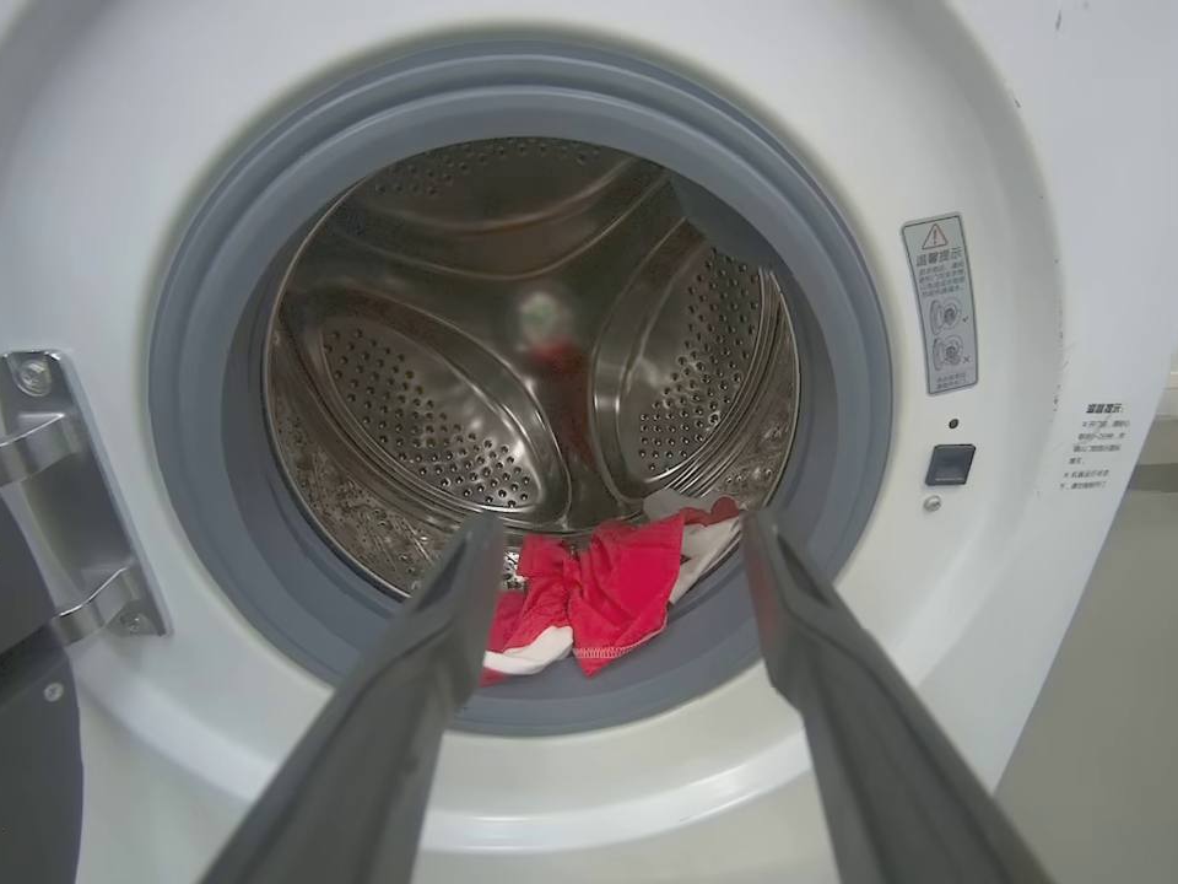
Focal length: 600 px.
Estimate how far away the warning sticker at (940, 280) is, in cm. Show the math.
Physical size ~ 8.3 cm
Edge pixels: (930, 219), (958, 390)
Size in the image = sqrt((958 - 930)**2 + (390 - 219)**2) = 173 px
Depth = focal length * physical size / size in the image = 600 * 8.3 / 173 = 28.8 cm
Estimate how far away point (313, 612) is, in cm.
31.0
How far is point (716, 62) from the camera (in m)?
0.218
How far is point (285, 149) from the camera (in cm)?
21.2
